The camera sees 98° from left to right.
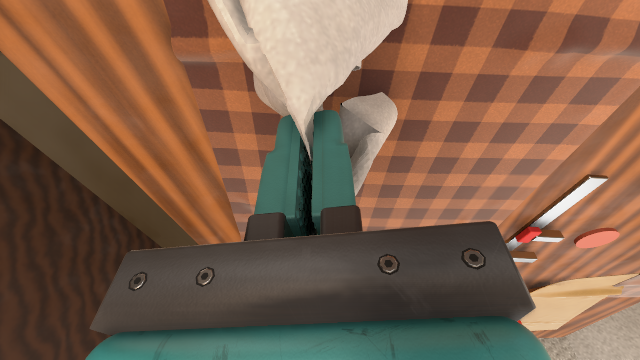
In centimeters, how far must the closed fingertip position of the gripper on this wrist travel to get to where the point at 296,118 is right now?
3.6

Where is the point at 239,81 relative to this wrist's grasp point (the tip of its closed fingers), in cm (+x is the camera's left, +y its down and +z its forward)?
(6.8, -7.0, 11.2)

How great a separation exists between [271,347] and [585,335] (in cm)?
259.2

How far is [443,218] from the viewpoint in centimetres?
40.7

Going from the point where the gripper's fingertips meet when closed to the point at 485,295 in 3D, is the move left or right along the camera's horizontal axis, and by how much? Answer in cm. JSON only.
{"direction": "right", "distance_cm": 3.4}

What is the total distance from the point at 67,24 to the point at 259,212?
0.24 metres

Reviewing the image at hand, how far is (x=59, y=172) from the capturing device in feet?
1.34

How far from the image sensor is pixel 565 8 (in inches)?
7.88

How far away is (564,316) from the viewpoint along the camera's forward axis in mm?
793

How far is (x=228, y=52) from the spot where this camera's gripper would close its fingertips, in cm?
13.9

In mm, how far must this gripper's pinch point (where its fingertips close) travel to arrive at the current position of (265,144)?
178

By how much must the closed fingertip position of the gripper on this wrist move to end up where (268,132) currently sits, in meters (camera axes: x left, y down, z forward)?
(0.051, -0.032, 0.155)

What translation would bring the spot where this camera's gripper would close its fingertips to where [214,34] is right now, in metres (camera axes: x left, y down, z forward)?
(0.078, -0.094, 0.080)

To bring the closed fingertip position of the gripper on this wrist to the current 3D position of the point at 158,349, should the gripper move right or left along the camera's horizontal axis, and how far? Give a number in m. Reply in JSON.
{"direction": "left", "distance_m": 0.031}

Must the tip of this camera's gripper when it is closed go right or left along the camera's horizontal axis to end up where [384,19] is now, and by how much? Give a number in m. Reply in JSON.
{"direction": "right", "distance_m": 0.032}

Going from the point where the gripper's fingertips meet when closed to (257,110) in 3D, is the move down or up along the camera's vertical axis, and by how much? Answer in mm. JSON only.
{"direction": "up", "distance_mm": 50}

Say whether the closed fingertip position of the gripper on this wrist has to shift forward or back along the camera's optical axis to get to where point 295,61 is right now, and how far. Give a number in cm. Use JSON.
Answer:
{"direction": "back", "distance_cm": 4.0}

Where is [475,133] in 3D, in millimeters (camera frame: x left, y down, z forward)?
(-160, -48, 287)

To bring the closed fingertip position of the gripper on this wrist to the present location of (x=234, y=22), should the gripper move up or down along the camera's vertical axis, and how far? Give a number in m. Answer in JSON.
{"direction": "up", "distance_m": 0.039}

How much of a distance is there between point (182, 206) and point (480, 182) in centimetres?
39.3
